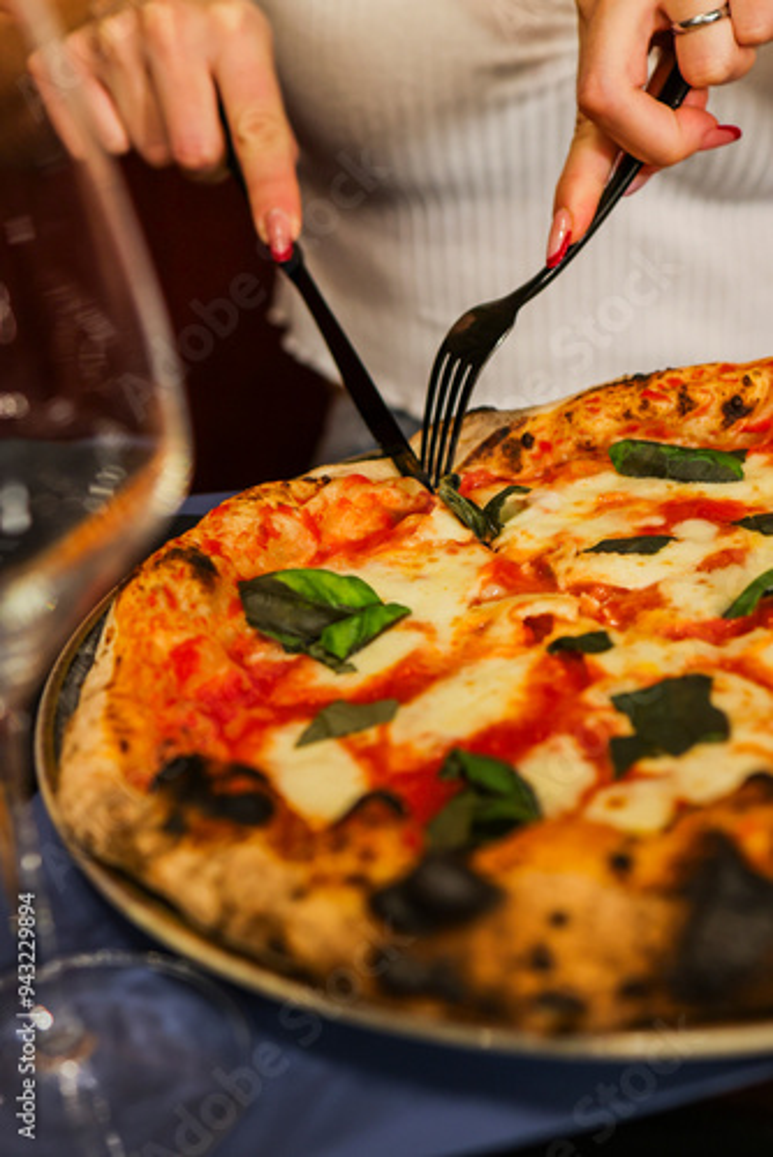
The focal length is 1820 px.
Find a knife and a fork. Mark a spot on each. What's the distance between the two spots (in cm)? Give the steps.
Knife: pixel (341, 348), depth ≈ 57.1 cm
Fork: pixel (501, 320), depth ≈ 58.8 cm
Difference in the image plane ≈ 5.3 cm
Depth difference = 58.8 - 57.1 = 1.7 cm
Straight-line distance = √(difference in the image plane² + depth difference²) = √(5.3² + 1.7²) = 5.6 cm
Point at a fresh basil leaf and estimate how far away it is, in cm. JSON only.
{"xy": [318, 612], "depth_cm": 52.2}
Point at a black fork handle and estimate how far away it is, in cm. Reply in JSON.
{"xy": [609, 193], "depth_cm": 59.0}
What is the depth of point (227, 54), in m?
0.61
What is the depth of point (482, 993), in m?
0.41
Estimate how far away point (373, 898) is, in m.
0.42
